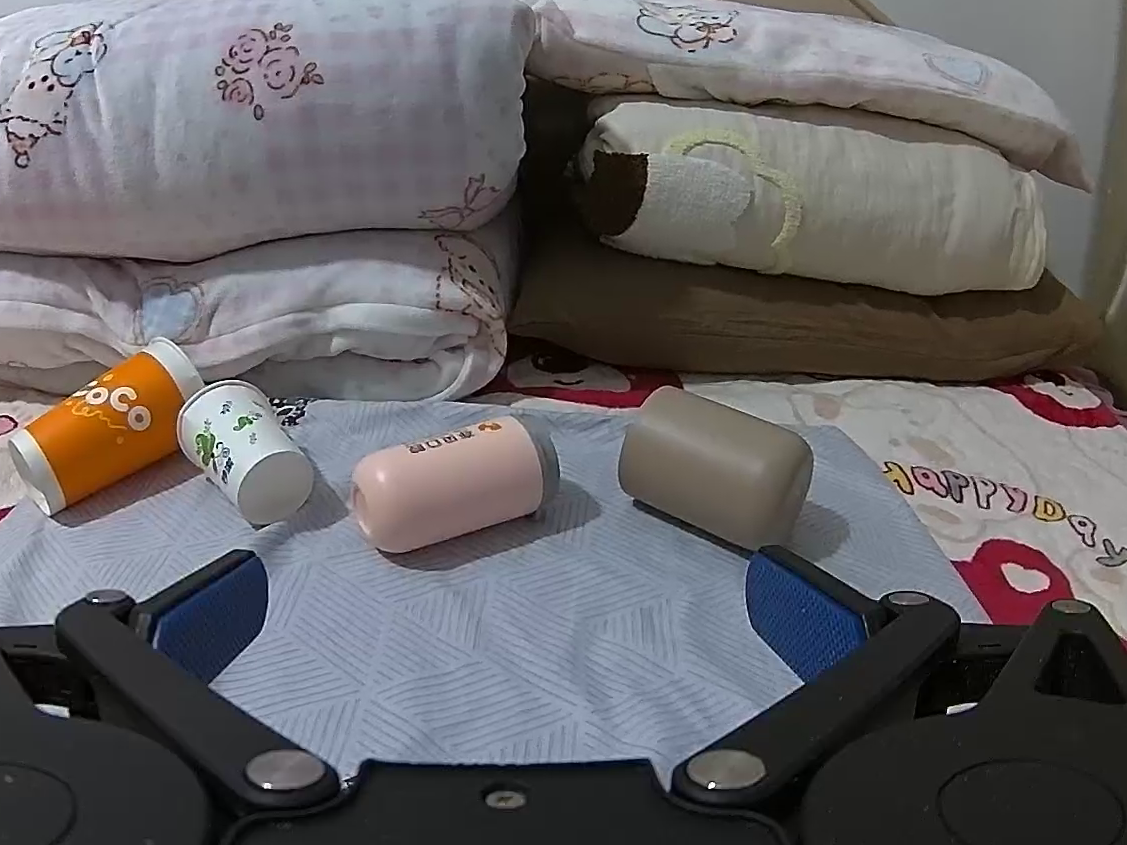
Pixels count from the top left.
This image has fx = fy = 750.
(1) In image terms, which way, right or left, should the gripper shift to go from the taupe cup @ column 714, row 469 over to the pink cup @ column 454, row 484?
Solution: left
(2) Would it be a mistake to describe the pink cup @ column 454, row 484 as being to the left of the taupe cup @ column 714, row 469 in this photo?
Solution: no
